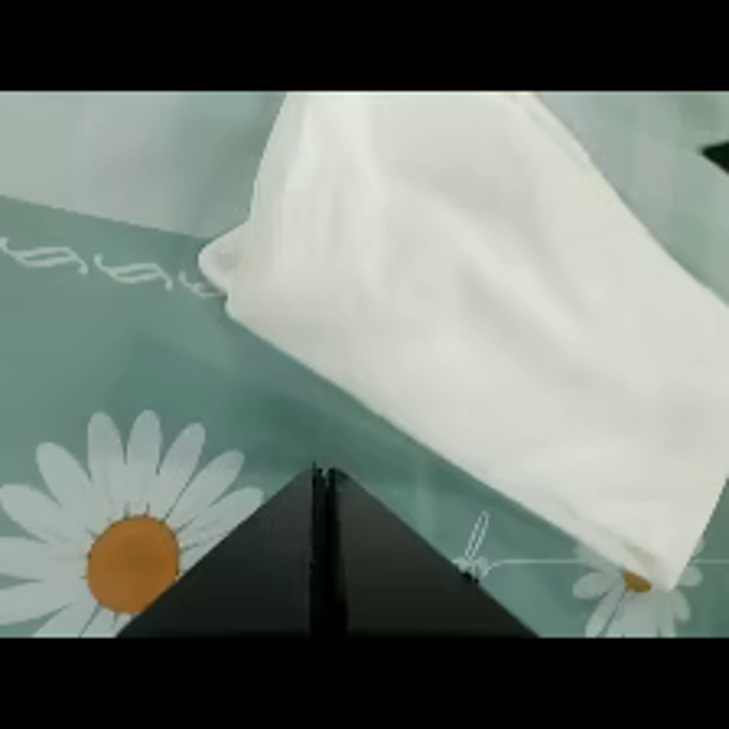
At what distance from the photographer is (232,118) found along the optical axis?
13.34 inches

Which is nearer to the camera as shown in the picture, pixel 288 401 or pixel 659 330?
pixel 288 401

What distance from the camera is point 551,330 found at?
0.425 metres

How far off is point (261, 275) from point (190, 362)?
0.168 ft

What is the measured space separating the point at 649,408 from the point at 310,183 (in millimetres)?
250

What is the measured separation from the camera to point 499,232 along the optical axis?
1.348ft

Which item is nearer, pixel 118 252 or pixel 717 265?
pixel 118 252

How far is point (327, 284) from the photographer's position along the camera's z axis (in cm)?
36.3

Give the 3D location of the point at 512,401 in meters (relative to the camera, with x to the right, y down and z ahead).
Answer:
(0.091, 0.013, 0.413)

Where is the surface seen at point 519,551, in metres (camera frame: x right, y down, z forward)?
(0.097, 0.094, 0.421)

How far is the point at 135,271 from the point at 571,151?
259 mm

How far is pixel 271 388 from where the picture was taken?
0.348 metres

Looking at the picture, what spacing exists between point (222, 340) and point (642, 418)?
0.266 m

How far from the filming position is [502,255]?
0.410 metres

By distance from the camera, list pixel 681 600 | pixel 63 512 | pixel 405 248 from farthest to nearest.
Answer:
pixel 681 600 > pixel 405 248 > pixel 63 512

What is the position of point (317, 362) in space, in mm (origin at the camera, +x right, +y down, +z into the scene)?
(-10, -7, 360)

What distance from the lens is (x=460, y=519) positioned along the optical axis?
15.80 inches

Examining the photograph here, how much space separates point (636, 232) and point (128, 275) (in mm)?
305

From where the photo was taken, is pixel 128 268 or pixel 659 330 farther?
pixel 659 330

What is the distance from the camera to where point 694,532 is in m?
0.491

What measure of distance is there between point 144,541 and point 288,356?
10.1 cm

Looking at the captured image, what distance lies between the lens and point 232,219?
339mm

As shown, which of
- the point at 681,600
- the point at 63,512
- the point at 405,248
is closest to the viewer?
the point at 63,512
